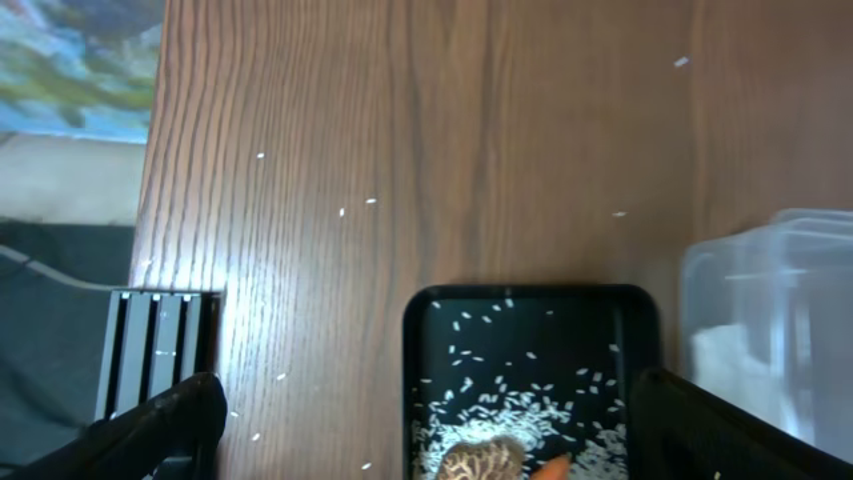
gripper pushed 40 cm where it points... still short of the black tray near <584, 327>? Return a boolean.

False

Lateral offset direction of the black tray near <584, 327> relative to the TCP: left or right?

Right.

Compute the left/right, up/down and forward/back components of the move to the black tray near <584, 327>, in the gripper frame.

Right 12.3 cm, down 14.0 cm and forward 20.7 cm.

